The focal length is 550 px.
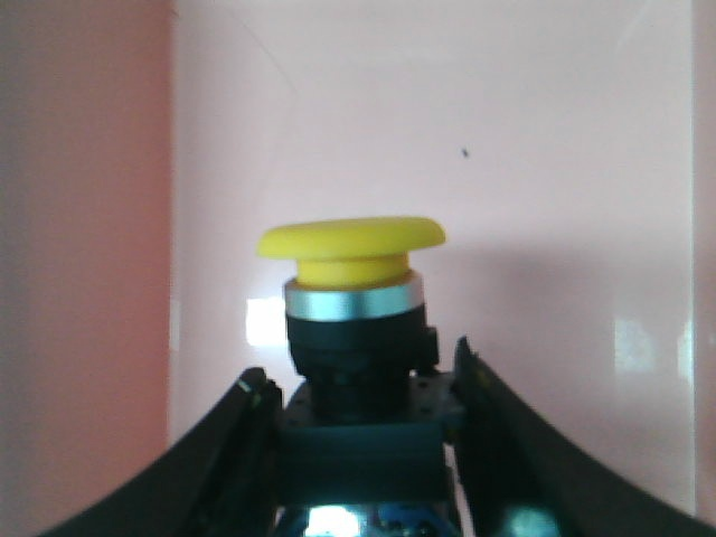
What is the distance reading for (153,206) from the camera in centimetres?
23.4

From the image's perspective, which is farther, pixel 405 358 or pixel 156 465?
pixel 405 358

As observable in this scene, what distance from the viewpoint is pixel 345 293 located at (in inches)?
3.83

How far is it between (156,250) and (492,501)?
0.654ft

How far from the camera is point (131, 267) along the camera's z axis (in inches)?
8.62

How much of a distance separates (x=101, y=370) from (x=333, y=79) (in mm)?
148

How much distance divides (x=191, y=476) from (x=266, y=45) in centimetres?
20.7

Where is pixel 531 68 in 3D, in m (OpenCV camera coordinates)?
(0.072, -0.076, 0.226)

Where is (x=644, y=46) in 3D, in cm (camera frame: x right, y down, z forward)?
(11.5, -8.3, 22.0)

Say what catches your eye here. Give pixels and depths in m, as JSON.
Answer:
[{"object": "button", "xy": [356, 324], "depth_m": 0.097}]

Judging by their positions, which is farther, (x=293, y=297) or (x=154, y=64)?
(x=154, y=64)

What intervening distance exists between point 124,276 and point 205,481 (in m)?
0.160

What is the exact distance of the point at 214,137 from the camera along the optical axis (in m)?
0.244

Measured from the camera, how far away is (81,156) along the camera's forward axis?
189mm

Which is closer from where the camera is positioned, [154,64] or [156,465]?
[156,465]

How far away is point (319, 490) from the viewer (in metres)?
0.091

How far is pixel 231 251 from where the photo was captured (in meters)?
0.241

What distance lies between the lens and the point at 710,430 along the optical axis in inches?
8.11
